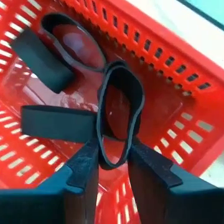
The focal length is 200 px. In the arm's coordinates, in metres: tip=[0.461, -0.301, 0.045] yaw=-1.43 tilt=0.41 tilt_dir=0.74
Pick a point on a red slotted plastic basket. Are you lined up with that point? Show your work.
Red slotted plastic basket: at (185, 112)
Going straight down, the gripper lands at: (121, 138)
Offset right in the image: about 0.041 m
Offset up in the image: about 0.018 m
Image right, in the arm's axes = (cos(yaw), sin(yaw)) = (cos(-1.43), sin(-1.43)) = (0.140, -0.990)
Image up, in the arm's axes = (-sin(yaw), cos(yaw)) = (0.990, 0.140)
Move = offset right * image right + offset up * image up = 0.041 * (0.140, -0.990) + 0.018 * (0.990, 0.140) = (0.024, -0.038) m
New position = tip + move = (0.461, -0.301) + (0.024, -0.038) = (0.485, -0.339) m
Distance to move = sqrt(0.024^2 + (-0.038)^2) = 0.045 m
Lined up (within 0.02 m)? 0.045 >= 0.02, so no
